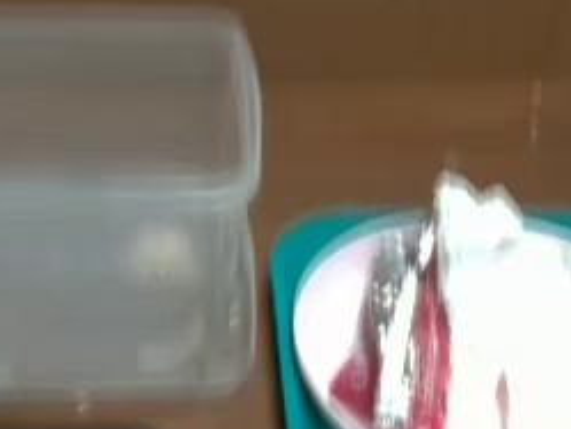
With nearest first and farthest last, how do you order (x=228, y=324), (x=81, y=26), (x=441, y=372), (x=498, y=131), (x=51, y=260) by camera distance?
(x=51, y=260)
(x=441, y=372)
(x=228, y=324)
(x=81, y=26)
(x=498, y=131)

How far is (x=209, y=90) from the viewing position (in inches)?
16.51

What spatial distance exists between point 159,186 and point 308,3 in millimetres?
363

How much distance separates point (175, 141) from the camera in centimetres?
43.7

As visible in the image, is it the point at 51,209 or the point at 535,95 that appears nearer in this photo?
the point at 51,209

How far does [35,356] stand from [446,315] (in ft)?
0.56

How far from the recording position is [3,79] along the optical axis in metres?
0.41

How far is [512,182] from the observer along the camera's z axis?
48.8 cm

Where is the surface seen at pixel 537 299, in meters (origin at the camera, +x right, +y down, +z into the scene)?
(0.109, 0.037, 0.335)

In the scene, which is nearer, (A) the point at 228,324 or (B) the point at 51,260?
(B) the point at 51,260

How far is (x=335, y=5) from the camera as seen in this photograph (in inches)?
23.00

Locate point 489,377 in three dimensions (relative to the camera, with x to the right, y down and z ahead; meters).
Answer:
(0.083, 0.067, 0.313)

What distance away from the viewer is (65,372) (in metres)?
0.31

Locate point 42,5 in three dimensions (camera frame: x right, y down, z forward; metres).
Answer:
(-0.184, -0.157, 0.553)

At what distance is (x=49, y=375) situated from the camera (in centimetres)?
30.7

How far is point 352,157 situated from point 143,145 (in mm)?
144

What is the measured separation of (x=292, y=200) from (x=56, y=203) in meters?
0.22

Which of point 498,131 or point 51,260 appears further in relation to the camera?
point 498,131

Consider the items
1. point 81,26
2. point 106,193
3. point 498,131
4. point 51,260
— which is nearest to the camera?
point 106,193

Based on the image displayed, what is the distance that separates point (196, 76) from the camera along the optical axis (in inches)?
16.38

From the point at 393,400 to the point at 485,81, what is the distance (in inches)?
15.87

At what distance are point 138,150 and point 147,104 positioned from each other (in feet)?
0.10

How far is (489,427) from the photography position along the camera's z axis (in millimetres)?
305
